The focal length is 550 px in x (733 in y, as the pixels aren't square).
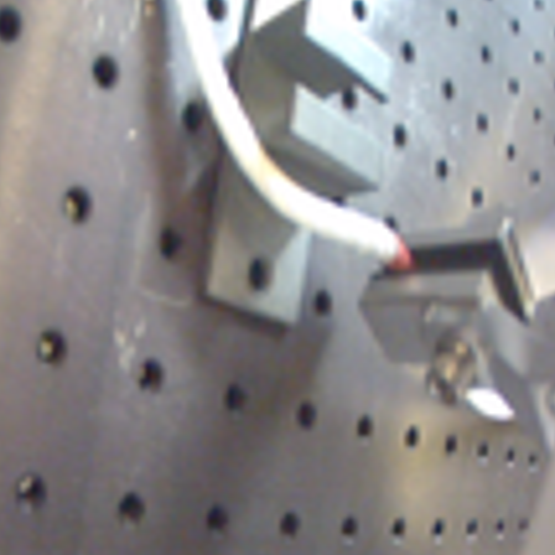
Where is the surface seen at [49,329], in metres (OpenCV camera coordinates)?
(-0.050, 0.008, 0.112)

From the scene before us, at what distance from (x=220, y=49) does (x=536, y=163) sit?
0.562 ft

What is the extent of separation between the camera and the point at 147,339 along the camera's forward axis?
4.93 inches

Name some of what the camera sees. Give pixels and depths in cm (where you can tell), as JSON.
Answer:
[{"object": "cable", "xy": [246, 127]}, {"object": "clip", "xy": [334, 147], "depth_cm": 12.4}]

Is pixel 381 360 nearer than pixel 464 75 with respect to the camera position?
Yes

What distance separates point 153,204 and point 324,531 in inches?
3.51

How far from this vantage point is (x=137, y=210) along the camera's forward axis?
0.405 ft

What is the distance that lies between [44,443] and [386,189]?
118 millimetres

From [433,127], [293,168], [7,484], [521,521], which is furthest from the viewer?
[521,521]

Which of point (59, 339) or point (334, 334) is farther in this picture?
point (334, 334)

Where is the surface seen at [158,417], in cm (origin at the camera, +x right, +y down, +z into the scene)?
(-2.8, 2.5, 12.7)

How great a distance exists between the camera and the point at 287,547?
0.150 meters

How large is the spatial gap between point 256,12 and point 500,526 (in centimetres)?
19.7

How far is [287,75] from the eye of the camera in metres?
0.141

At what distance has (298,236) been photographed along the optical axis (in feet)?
0.483

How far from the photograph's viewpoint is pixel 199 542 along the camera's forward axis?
133 millimetres

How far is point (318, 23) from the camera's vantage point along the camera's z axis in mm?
122

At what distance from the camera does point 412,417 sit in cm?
18.2
